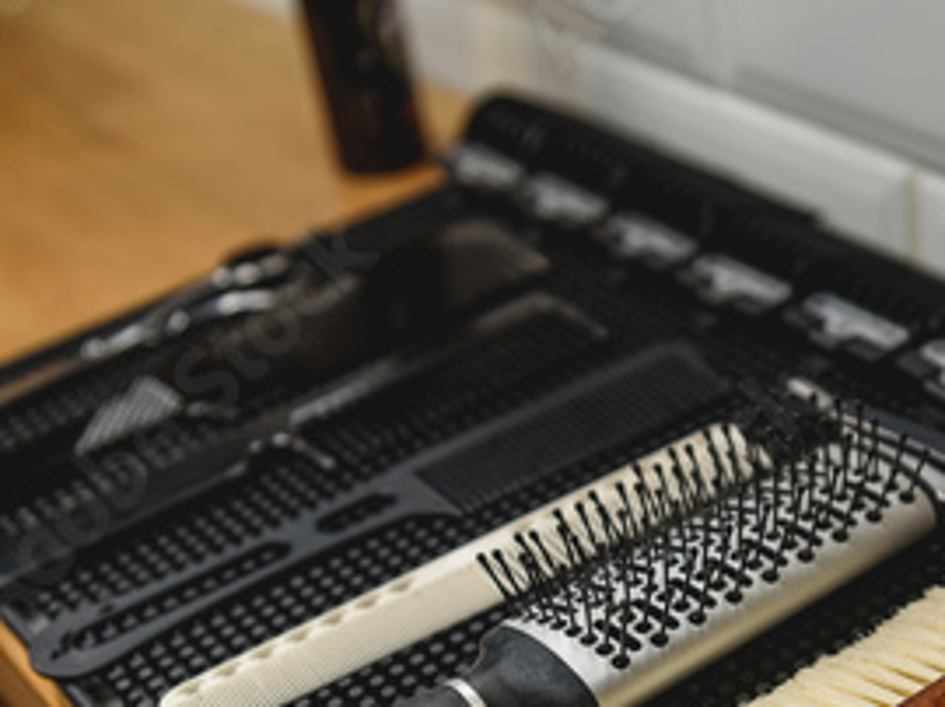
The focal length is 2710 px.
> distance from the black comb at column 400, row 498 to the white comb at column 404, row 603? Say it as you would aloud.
Fifty-two millimetres.
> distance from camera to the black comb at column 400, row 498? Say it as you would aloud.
Six hundred fifty-eight millimetres.
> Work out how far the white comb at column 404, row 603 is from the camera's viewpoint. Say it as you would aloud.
Six hundred twelve millimetres.
